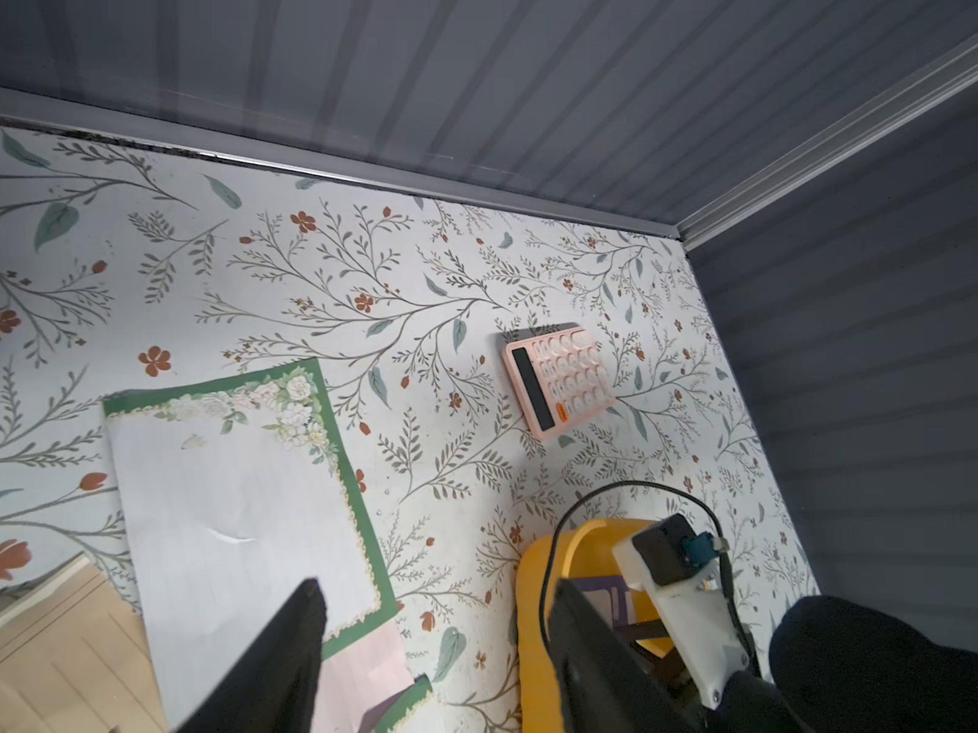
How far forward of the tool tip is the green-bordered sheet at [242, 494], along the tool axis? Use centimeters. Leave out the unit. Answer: 12.5
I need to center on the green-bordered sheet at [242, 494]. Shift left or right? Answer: left
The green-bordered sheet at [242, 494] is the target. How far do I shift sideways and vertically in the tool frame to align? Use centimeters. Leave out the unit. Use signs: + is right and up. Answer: [-11.5, -8.7]
